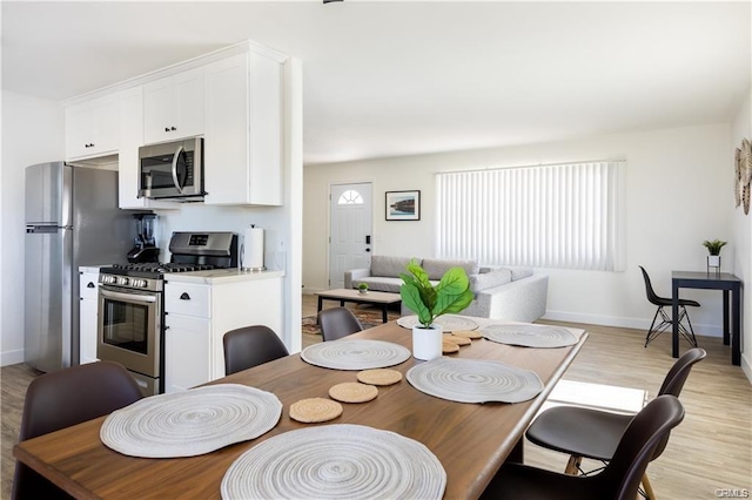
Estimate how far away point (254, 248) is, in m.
3.29
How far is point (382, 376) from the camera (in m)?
1.37
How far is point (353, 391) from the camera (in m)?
1.24
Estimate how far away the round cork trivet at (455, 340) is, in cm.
184.9
